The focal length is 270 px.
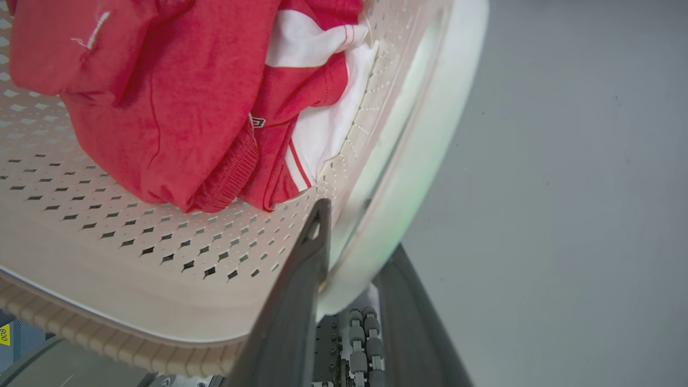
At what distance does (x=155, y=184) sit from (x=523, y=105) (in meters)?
0.48

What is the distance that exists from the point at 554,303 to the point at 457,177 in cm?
27.1

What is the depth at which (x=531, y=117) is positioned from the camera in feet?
1.31

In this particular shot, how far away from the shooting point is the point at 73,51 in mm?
159

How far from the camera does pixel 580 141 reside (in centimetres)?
40.0

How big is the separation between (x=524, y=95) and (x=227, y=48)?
0.42m

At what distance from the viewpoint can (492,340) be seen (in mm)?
432

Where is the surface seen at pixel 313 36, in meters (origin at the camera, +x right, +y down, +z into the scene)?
(-0.021, -0.113, 0.193)

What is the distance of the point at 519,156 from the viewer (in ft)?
1.33

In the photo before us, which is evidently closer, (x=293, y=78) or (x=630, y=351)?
(x=293, y=78)

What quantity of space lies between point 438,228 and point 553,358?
30.6 cm

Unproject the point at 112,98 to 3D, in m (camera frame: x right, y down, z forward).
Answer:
(-0.152, -0.062, 0.170)

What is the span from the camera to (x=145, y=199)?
7.40 inches

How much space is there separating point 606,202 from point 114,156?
632mm

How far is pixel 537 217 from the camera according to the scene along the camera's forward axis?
417mm

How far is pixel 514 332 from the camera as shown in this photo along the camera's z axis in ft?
1.41

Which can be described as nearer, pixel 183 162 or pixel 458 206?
pixel 183 162

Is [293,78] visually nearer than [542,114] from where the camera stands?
Yes

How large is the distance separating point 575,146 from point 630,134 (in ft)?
0.31

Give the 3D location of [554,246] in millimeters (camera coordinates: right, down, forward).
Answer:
(345, 91, 421)

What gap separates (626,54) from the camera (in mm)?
380
